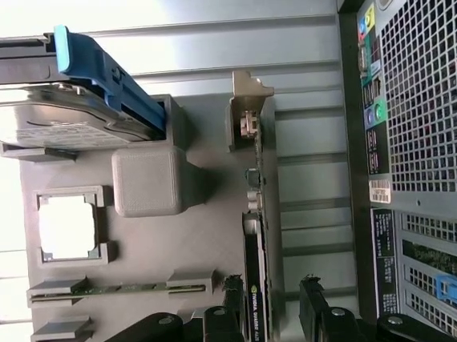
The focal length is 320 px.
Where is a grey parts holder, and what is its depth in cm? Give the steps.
Location: (161, 166)
Edges: (156, 146), (161, 215)
Apparent size = sqrt((161 - 156)**2 + (215 - 146)**2) = 69 px
Physical size ~ 2.8 cm
Depth = focal length * physical size / apparent size = 320 * 2.8 / 69 = 13.0 cm
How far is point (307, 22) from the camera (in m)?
0.271
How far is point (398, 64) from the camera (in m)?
0.196
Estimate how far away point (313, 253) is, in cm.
27.7
